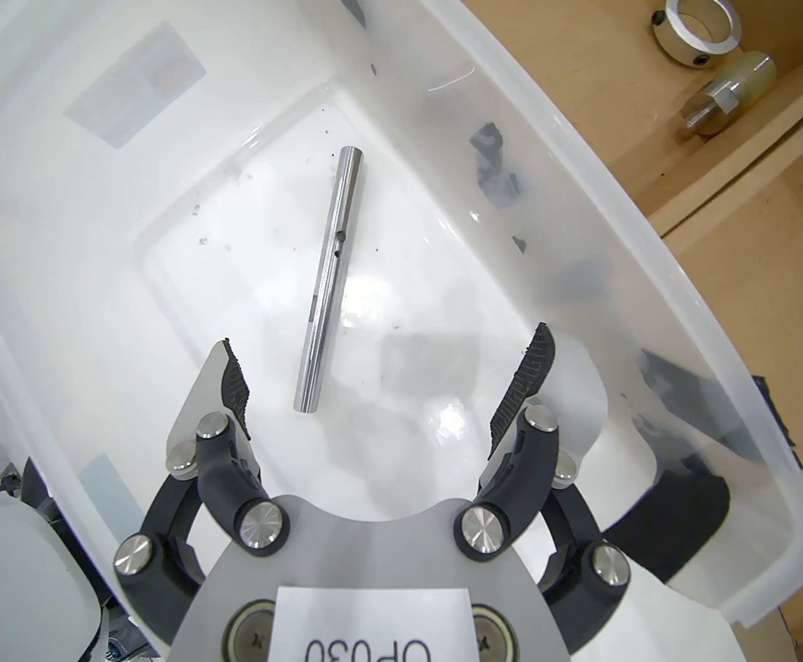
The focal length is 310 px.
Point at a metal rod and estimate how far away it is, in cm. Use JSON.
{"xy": [330, 276], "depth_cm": 18.3}
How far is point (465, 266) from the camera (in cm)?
17.2
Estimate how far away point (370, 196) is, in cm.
17.9
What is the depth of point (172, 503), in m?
0.073
